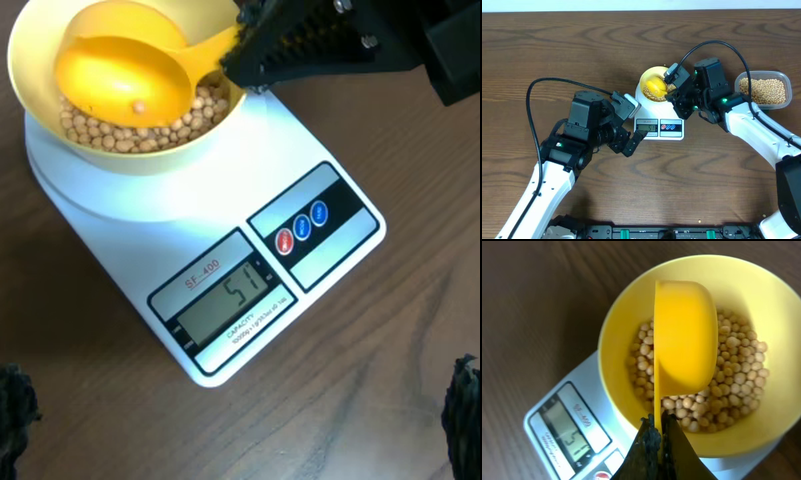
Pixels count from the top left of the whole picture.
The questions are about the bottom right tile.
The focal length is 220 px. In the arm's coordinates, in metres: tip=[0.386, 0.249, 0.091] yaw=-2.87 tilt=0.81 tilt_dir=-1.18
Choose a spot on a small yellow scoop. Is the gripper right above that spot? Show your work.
Small yellow scoop: pixel (685, 334)
Spot straight below the gripper: (667, 441)
Gap right in the picture ≈ 0.016 m
Gap up in the picture ≈ 0.042 m
Picture right, in the arm's axes = (cos(yaw), sin(yaw)) = (cos(-2.87), sin(-2.87)) = (-0.963, -0.268)
Picture up, in the arm's axes = (-sin(yaw), cos(yaw)) = (0.268, -0.963)
Move = gap right * picture right + gap up * picture up = 0.016 * (-0.963, -0.268) + 0.042 * (0.268, -0.963) = (-0.004, -0.045) m
New position = tip + move = (0.386, 0.249) + (-0.004, -0.045) = (0.382, 0.204) m
Length of the move = sqrt((-0.004)^2 + (-0.045)^2) = 0.045 m
Lined up (within 0.02 m)? 0.045 >= 0.02, so no
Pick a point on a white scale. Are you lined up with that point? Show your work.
White scale: pixel (566, 424)
Spot straight below the gripper: (667, 441)
Gap right in the picture ≈ -0.086 m
Gap up in the picture ≈ 0.013 m
Picture right, in the arm's axes = (cos(yaw), sin(yaw)) = (cos(-2.87), sin(-2.87)) = (-0.963, -0.268)
Picture up, in the arm's axes = (-sin(yaw), cos(yaw)) = (0.268, -0.963)
Move = gap right * picture right + gap up * picture up = -0.086 * (-0.963, -0.268) + 0.013 * (0.268, -0.963) = (0.086, 0.011) m
New position = tip + move = (0.386, 0.249) + (0.086, 0.011) = (0.472, 0.260) m
Length of the move = sqrt(0.086^2 + 0.011^2) = 0.087 m
Lined up (within 0.02 m)? 0.087 >= 0.02, so no
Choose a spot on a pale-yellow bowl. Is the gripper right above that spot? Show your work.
Pale-yellow bowl: pixel (788, 327)
Spot straight below the gripper: (667, 441)
Gap right in the picture ≈ 0.077 m
Gap up in the picture ≈ 0.062 m
Picture right, in the arm's axes = (cos(yaw), sin(yaw)) = (cos(-2.87), sin(-2.87)) = (-0.963, -0.268)
Picture up, in the arm's axes = (-sin(yaw), cos(yaw)) = (0.268, -0.963)
Move = gap right * picture right + gap up * picture up = 0.077 * (-0.963, -0.268) + 0.062 * (0.268, -0.963) = (-0.058, -0.080) m
New position = tip + move = (0.386, 0.249) + (-0.058, -0.080) = (0.328, 0.169) m
Length of the move = sqrt((-0.058)^2 + (-0.080)^2) = 0.099 m
Lined up (within 0.02 m)? 0.099 >= 0.02, so no
